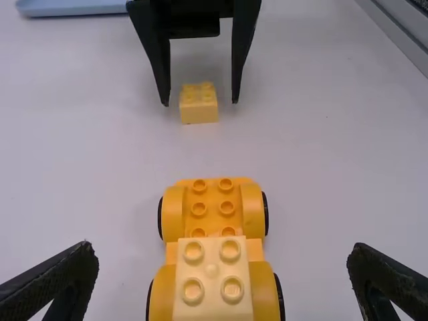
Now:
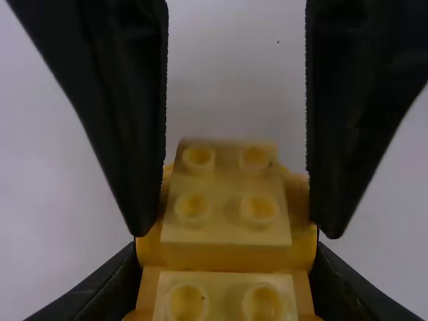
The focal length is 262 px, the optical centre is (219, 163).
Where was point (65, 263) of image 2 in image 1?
[115, 247]
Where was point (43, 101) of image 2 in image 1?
[85, 140]
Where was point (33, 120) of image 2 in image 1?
[80, 154]
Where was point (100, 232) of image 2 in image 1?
[136, 227]
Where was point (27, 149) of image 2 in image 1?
[79, 175]
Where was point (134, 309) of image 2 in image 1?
on the gripper
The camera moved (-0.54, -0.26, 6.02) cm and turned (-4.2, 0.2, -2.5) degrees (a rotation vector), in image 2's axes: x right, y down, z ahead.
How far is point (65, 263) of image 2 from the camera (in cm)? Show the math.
Match in image 1: (115, 247)
Lens distortion: small
Without the rotation = (115, 247) rotated by (4.2, -0.2, 2.5) degrees = (113, 222)
Parallax in x = 113 - 65 = 48 px
Pixels from centre = 113 - 219 = -106 px
Depth = (focal length × move right - pixels from centre × move ahead) / parallax = (262 × (-0.54) - (-106) × 6.02) / 48 = (-141.48 - (-638.12)) / 48 = 496.64 / 48 = 10.3 cm
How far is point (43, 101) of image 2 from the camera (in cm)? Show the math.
Match in image 1: (85, 140)
Lens distortion: small
Without the rotation = (85, 140) rotated by (4.2, -0.2, 2.5) degrees = (84, 114)
Parallax in x = 84 - 43 = 41 px
Pixels from centre = 84 - 219 = -135 px
Depth = (focal length × move right - pixels from centre × move ahead) / parallax = (262 × (-0.54) - (-135) × 6.02) / 41 = (-141.48 - (-812.7)) / 41 = 671.22 / 41 = 16.4 cm
